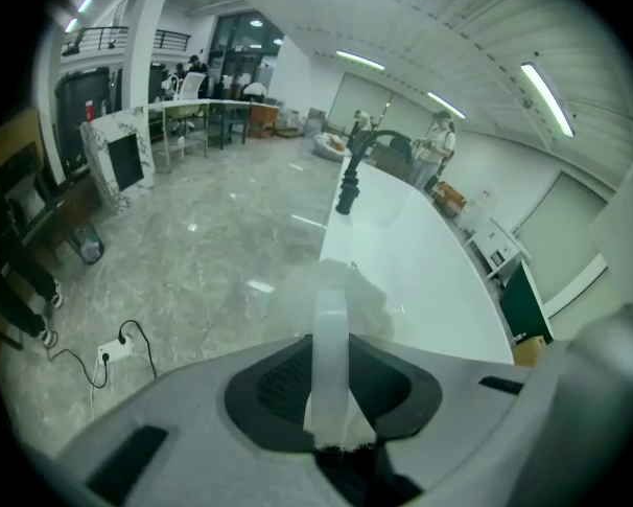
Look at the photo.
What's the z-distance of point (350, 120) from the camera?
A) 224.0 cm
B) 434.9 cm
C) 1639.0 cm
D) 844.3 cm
B)
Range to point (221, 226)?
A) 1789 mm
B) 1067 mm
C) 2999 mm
B)
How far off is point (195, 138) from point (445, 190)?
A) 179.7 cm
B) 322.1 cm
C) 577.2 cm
C)
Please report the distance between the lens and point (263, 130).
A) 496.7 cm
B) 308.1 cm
B)
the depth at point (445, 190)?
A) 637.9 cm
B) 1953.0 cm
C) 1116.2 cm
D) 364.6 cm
D)
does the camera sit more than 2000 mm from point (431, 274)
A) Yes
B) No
B)
